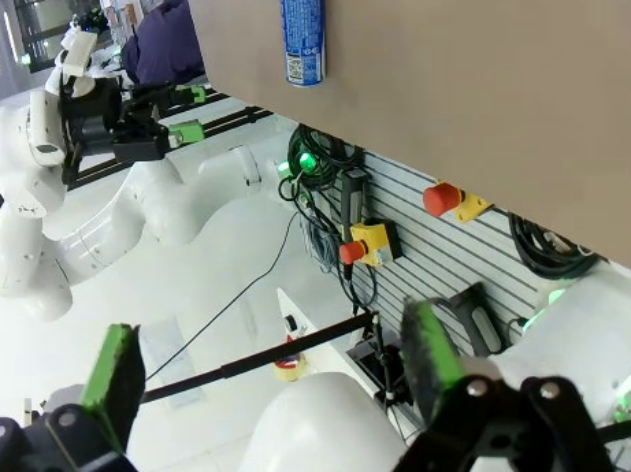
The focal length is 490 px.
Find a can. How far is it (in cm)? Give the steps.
Position in the image: (303, 15)
Edges: (284, 33), (323, 30)
Size in the image = sqrt((323 - 284)**2 + (33 - 30)**2) = 39 px
Physical size ~ 4.9 cm
Distance from the camera = focal length * physical size / size in the image = 490 * 4.9 / 39 = 61.6 cm
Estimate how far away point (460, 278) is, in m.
0.737
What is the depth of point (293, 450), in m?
0.357
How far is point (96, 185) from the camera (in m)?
1.659
